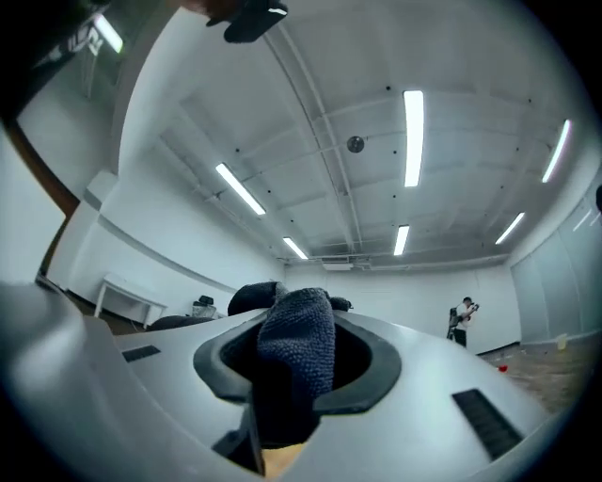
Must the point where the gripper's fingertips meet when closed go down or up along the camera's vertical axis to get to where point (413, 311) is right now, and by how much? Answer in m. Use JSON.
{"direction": "down", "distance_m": 1.927}

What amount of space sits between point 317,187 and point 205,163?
2.420 metres

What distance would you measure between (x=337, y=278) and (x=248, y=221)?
3364mm

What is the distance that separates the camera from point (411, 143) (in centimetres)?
115.4

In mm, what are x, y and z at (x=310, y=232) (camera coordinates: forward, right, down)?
(4200, 381, -200)

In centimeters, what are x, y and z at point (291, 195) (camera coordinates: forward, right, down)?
(314.0, -15.6, -98.4)

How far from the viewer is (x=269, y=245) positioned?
453.8cm

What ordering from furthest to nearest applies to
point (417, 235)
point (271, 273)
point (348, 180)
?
point (271, 273)
point (417, 235)
point (348, 180)

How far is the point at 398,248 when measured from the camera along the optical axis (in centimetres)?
285.2

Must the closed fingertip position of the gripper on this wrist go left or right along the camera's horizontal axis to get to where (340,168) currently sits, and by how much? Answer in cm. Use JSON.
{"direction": "right", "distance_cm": 78.7}

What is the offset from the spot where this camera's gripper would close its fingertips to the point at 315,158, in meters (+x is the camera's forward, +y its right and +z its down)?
(2.068, 0.299, -1.385)

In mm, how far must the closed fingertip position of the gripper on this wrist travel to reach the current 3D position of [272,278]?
5207

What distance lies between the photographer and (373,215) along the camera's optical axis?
3.310m

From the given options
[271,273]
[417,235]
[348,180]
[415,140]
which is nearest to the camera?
[415,140]

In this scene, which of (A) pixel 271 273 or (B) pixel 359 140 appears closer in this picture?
(B) pixel 359 140

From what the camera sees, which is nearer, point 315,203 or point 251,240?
point 315,203

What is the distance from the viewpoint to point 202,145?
6.984ft

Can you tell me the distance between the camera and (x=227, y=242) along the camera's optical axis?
3.615 m

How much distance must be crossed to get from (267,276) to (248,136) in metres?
4.136

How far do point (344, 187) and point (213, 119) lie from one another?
9.196ft

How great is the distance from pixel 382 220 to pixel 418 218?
0.983m

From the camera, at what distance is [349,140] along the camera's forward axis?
4.488 ft

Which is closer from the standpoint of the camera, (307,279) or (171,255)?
(171,255)

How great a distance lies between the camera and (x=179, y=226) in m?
2.556

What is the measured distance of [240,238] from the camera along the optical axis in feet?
13.134

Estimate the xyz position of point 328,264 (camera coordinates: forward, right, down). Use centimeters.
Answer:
(446.4, 98.5, 81.1)

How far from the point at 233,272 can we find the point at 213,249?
34.08 inches
